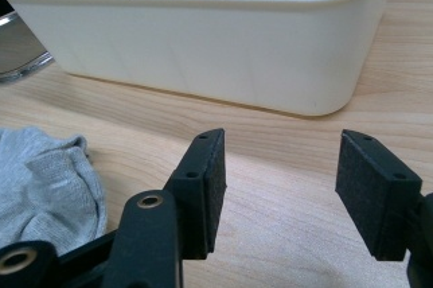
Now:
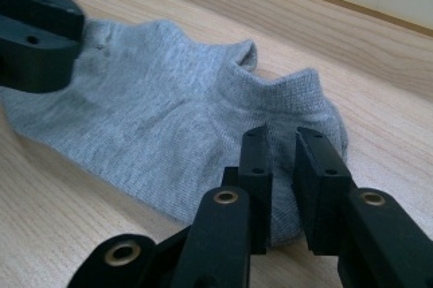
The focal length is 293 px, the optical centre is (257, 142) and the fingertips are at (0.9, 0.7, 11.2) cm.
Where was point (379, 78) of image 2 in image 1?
[187, 140]
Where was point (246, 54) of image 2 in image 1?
[75, 143]
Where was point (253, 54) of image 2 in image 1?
[81, 142]
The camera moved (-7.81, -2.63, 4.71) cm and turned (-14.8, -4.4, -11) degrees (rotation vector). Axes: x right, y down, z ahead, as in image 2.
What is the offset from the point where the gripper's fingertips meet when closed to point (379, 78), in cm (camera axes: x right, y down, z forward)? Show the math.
In image 1: (187, 140)
Lens distortion: small
Without the rotation = (187, 140) rotated by (14.8, 4.4, 11) degrees = (217, 52)
Shift in x = 217 - 379 = -162 px
Pixels from centre = 217 - 257 = -40 px
Depth = (focal length × move right - pixels from centre × move ahead) / shift = (293 × (-7.81) - (-40) × 4.71) / (-162) = (-2288.33 - (-188.4)) / (-162) = -2099.93 / (-162) = 13.0 cm
Right of the camera = (x - centre x) × depth / focal length = (379 - 257) × 13.0 / 293 = 5.4 cm
Down from the camera = (y - centre y) × depth / focal length = (78 - 142) × 13.0 / 293 = -2.8 cm
From the fingertips = (right, down, depth) - fingertips = (5.4, -2.8, 13.0) - (0.9, 0.7, 11.2) = (4.5, -3.5, 1.8) cm
If I closed now, would that point be between the fingertips? no
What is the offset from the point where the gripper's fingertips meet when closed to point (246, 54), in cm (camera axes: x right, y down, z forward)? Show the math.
In image 1: (75, 143)
Lens distortion: small
Without the rotation = (75, 143) rotated by (14.8, 4.4, 11) degrees = (107, 34)
Shift in x = 107 - 246 = -139 px
Pixels from centre = 107 - 257 = -150 px
Depth = (focal length × move right - pixels from centre × move ahead) / shift = (293 × (-7.81) - (-150) × 4.71) / (-139) = (-2288.33 - (-706.5)) / (-139) = -1581.83 / (-139) = 11.4 cm
Right of the camera = (x - centre x) × depth / focal length = (246 - 257) × 11.4 / 293 = -0.4 cm
Down from the camera = (y - centre y) × depth / focal length = (54 - 142) × 11.4 / 293 = -3.4 cm
From the fingertips = (right, down, depth) - fingertips = (-0.4, -3.4, 11.4) - (0.9, 0.7, 11.2) = (-1.3, -4.1, 0.2) cm
If I closed now, would that point be between the fingertips? no
